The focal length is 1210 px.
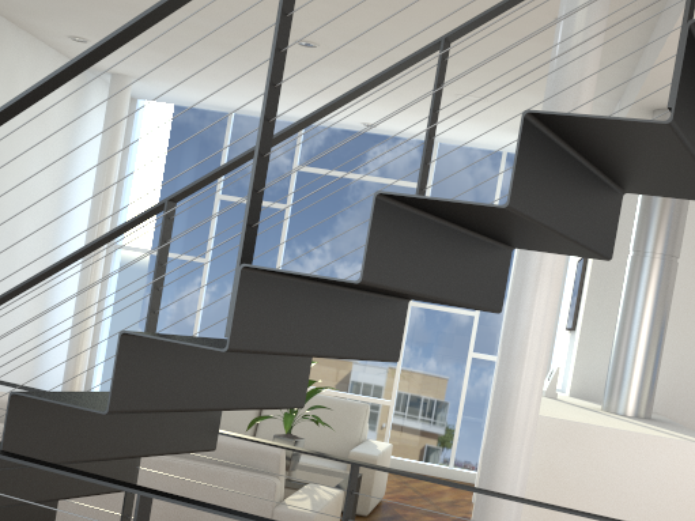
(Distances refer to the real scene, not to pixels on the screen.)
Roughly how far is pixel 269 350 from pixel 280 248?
6.58m

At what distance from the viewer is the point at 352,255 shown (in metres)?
8.95

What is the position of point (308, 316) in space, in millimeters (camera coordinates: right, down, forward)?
(-84, 119, 2570)

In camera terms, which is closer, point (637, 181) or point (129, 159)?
point (637, 181)

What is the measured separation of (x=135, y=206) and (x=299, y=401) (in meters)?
6.24

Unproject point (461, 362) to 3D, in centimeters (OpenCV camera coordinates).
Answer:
(83, 75, 881)

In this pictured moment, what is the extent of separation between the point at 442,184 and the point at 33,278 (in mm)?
5646

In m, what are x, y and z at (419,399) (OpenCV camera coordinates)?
(0.53, 1.02, 8.83)

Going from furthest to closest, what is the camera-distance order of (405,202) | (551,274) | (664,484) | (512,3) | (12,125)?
(12,125) → (664,484) → (551,274) → (512,3) → (405,202)

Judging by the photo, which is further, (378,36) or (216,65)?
(216,65)

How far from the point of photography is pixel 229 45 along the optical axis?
21.7 ft

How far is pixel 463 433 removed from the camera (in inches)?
345

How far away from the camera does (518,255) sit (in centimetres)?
373

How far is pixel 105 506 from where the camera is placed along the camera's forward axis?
4.47 meters

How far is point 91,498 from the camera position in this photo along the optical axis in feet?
14.7

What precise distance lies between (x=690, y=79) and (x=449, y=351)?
682 centimetres

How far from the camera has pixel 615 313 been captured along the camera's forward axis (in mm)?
6232

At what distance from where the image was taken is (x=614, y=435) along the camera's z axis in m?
4.31

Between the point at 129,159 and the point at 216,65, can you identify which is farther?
the point at 129,159

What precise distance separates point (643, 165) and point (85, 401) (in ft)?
4.06

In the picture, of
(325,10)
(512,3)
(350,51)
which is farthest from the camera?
(350,51)

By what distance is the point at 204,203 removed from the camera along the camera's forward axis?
9.11m

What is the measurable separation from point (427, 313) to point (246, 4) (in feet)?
12.3
